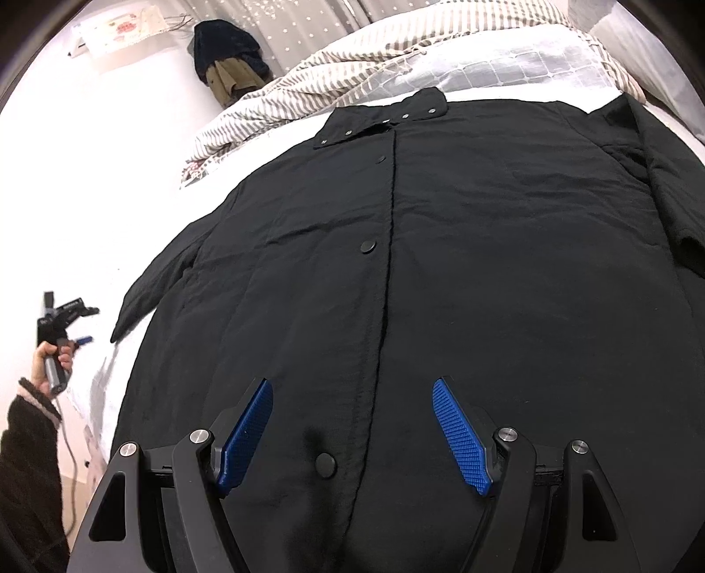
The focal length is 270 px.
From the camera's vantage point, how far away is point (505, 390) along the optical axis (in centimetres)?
11.4

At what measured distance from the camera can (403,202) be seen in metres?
0.24

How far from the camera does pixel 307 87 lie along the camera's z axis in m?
0.62

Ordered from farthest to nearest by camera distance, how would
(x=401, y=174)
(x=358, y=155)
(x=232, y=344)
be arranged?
(x=358, y=155) > (x=401, y=174) > (x=232, y=344)

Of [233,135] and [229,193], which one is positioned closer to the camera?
[229,193]

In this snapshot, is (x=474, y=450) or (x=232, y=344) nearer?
(x=474, y=450)

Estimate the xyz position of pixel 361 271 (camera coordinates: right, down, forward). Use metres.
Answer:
(0.006, -0.026, 0.203)

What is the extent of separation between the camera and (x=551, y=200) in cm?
16.7

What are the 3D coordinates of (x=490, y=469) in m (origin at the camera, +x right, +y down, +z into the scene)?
(0.039, 0.046, 0.059)

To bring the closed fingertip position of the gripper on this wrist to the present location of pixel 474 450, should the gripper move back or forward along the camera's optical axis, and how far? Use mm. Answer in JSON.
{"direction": "back", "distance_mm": 61}

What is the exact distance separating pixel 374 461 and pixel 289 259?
0.19 meters

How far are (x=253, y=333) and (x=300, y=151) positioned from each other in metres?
0.38

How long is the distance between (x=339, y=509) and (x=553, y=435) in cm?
11.1

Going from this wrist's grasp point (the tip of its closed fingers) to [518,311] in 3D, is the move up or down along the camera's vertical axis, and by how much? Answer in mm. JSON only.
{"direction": "up", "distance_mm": 34}

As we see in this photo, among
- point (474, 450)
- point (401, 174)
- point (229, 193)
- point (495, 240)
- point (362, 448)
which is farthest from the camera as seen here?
point (229, 193)

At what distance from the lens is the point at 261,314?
222mm

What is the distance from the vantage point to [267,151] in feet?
1.99

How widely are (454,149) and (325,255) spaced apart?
203mm

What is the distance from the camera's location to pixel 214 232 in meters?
0.38

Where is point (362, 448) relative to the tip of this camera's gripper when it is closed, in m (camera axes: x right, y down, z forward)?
(0.004, 0.038, -0.002)

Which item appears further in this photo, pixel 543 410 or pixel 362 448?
pixel 362 448

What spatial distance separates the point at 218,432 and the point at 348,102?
833mm

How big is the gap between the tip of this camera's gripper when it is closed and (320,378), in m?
0.04

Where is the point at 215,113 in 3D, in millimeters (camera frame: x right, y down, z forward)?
(-1142, -1601, 1598)

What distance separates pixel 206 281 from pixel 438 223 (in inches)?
10.77

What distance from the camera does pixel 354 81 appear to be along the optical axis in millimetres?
553

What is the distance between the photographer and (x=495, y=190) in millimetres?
199
